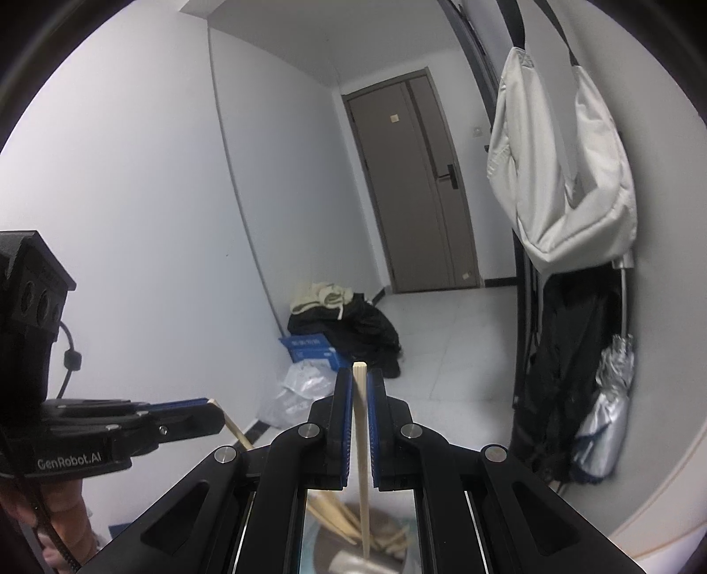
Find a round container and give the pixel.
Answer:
(387, 531)

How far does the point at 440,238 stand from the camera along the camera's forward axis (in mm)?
2257

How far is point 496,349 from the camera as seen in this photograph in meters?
1.381

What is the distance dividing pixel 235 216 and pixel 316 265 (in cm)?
67.4

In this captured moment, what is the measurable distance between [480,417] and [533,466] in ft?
2.303

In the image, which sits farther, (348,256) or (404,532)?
(348,256)

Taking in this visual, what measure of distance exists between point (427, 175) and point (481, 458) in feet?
7.750

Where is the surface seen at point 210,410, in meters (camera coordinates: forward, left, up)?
(0.126, 0.083, -0.057)

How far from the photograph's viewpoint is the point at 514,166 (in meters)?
0.271

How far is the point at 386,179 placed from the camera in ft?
7.316

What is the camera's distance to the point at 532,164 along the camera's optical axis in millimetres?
248

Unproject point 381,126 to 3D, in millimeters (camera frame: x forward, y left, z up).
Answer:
(2019, -178, 1587)

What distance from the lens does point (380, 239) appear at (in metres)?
2.478

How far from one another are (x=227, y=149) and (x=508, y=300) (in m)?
2.117

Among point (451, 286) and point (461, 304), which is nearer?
point (461, 304)

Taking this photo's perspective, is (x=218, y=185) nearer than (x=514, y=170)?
No

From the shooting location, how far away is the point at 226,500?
4.8cm

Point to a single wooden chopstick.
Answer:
(361, 442)

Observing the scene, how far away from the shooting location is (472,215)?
6.711 feet
